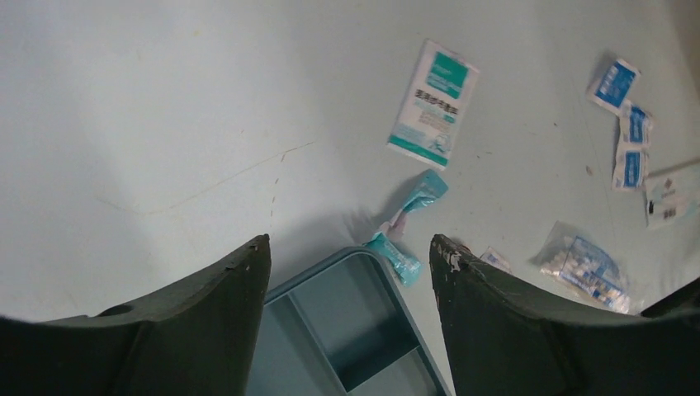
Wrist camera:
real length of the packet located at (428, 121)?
I'd guess 10.4 cm.
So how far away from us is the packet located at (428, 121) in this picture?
31.8 cm from the camera.
